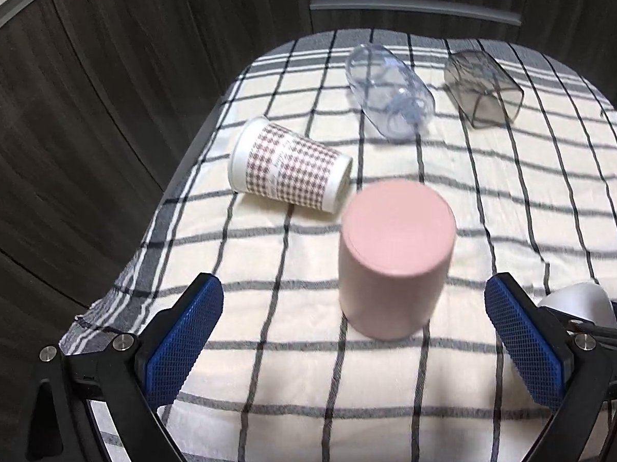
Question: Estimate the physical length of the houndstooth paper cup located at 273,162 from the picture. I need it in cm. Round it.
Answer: 10

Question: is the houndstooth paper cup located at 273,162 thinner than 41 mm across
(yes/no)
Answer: no

